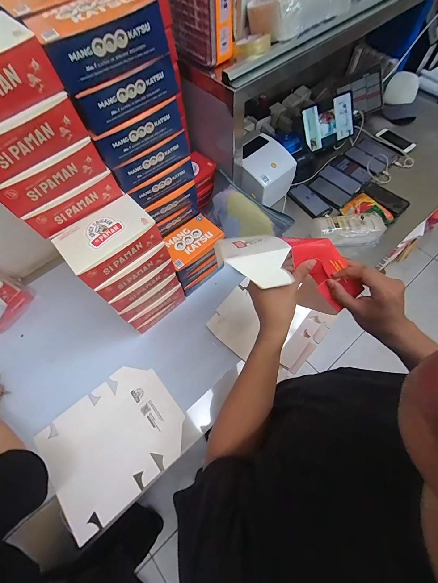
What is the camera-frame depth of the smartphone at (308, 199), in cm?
95.4
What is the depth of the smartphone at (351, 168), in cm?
102.4
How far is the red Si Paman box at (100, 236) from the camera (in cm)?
51.6
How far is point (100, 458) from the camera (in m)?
0.67
